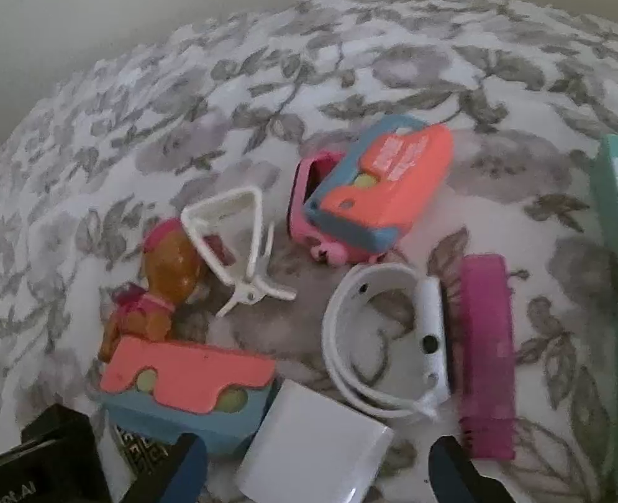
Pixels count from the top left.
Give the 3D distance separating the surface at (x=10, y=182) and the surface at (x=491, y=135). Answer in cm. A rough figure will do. 55 centimeters.
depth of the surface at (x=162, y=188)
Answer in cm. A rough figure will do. 25 centimeters.
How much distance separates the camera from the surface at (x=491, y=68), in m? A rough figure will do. 0.23 meters.
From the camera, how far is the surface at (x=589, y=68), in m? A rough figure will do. 0.22 meters.
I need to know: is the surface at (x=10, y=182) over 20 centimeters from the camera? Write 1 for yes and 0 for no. 1
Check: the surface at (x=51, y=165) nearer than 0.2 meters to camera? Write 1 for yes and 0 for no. 0
